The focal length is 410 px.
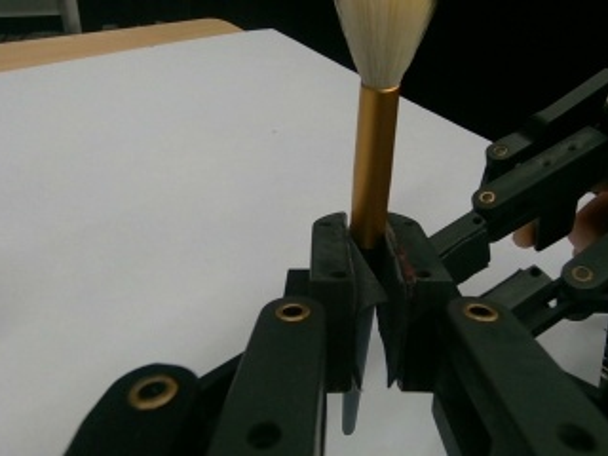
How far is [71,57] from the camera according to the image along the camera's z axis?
17.22 inches

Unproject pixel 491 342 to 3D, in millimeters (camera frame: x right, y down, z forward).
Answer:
(29, 18, 62)

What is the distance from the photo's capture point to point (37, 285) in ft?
0.716

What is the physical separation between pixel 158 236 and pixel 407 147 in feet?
0.854

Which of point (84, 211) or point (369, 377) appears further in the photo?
point (84, 211)

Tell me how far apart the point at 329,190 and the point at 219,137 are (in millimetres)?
105

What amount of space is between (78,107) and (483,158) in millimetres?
384

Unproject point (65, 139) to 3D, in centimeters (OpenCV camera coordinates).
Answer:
(-17.4, -6.5, 30.8)

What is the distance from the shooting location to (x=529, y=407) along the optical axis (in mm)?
50

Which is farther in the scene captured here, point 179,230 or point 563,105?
point 179,230

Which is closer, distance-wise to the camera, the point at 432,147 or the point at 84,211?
the point at 84,211

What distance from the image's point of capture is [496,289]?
0.398ft

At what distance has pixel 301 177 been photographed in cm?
33.5

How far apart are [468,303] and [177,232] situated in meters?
0.223

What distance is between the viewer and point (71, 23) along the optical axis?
4.850ft

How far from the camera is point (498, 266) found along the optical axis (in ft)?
0.993

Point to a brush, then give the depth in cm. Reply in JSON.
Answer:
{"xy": [375, 162], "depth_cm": 8.9}

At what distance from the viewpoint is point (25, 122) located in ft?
1.026
